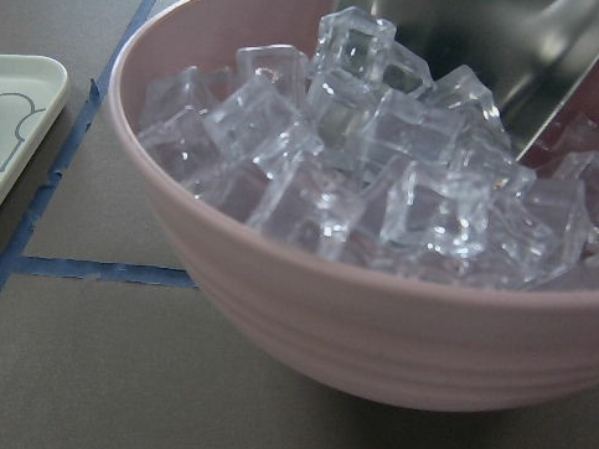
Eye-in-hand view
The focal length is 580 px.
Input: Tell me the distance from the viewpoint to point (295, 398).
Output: 21.6 centimeters.
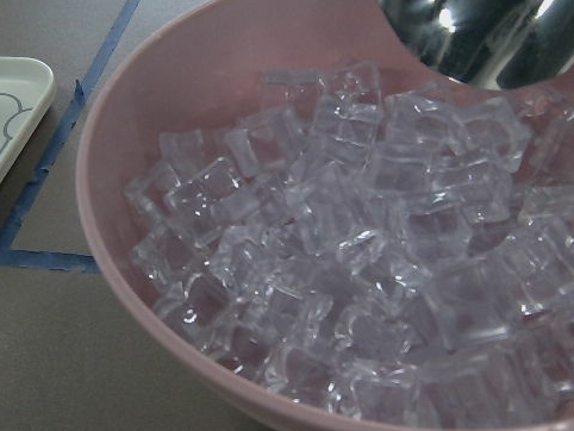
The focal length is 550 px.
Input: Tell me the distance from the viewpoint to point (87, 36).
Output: 38.9 centimeters.
